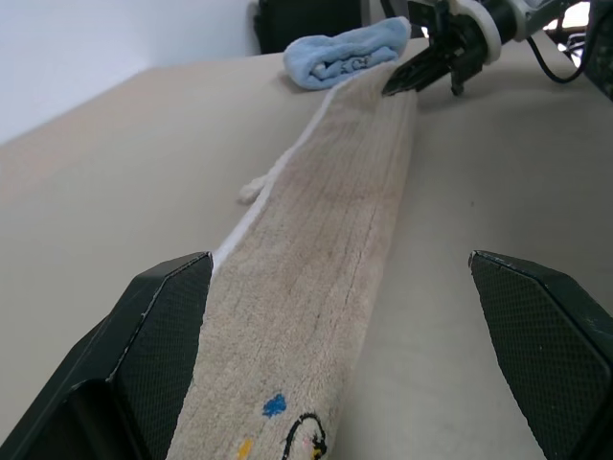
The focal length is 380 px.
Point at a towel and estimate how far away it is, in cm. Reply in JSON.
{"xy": [320, 61], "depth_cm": 50.7}
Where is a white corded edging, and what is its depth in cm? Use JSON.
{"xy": [235, 237], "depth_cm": 25.1}
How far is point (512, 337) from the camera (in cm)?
8.2
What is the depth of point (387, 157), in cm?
30.5
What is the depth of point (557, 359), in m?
0.067
